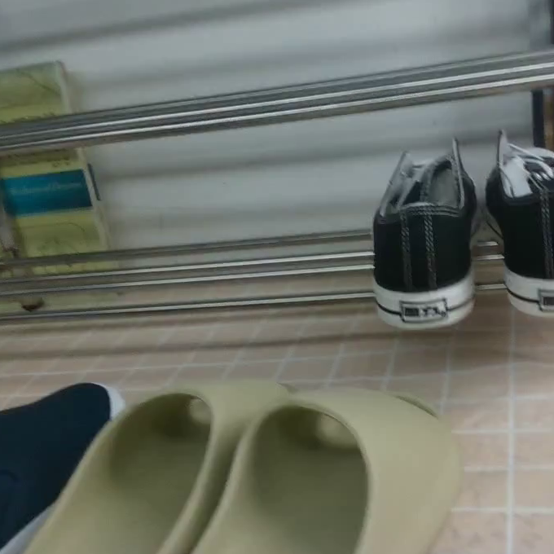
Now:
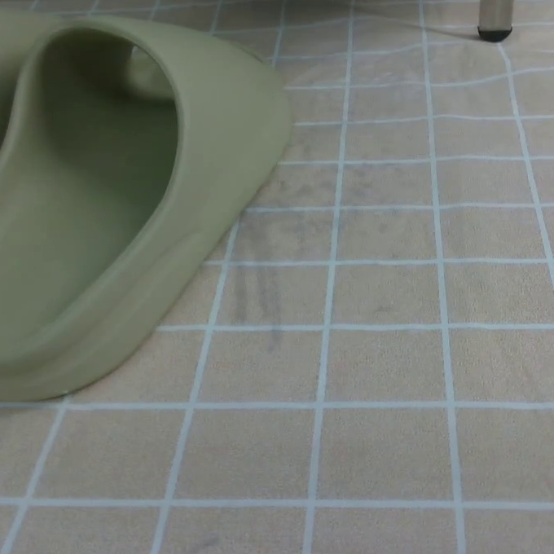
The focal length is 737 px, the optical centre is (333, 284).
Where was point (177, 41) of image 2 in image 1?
[365, 410]
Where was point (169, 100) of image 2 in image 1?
[355, 454]
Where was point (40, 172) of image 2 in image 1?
[247, 521]
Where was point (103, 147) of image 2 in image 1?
[297, 494]
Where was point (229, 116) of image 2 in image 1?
[408, 473]
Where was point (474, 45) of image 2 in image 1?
out of view
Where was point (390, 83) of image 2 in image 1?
[552, 428]
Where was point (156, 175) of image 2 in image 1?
[343, 523]
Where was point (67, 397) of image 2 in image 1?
out of view
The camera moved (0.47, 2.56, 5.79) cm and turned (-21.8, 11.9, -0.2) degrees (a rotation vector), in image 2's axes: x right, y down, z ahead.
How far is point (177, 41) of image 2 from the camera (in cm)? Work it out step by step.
Same point in image 1: (365, 410)
Lens distortion: small
Without the rotation = (365, 410) rotated by (21.8, -11.9, 0.2) degrees = (209, 125)
Disparity in y = 125 - 41 = 84 px
Pixels from centre = 125 - 284 = -159 px
Depth = (focal length * move down - pixels from centre * move ahead) / disparity = (737 * 2.56 - (-159) * 5.79) / 84 = (1886.72 - (-920.61)) / 84 = 2807.33 / 84 = 33.4 cm
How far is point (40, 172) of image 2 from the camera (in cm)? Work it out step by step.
Same point in image 1: (247, 521)
Lens distortion: small
Without the rotation = (247, 521) rotated by (21.8, -11.9, 0.2) degrees = (92, 235)
Disparity in y = 235 - 172 = 63 px
Pixels from centre = 235 - 284 = -49 px
Depth = (focal length * move down - pixels from centre * move ahead) / disparity = (737 * 2.56 - (-49) * 5.79) / 63 = (1886.72 - (-283.71)) / 63 = 2170.43 / 63 = 34.5 cm
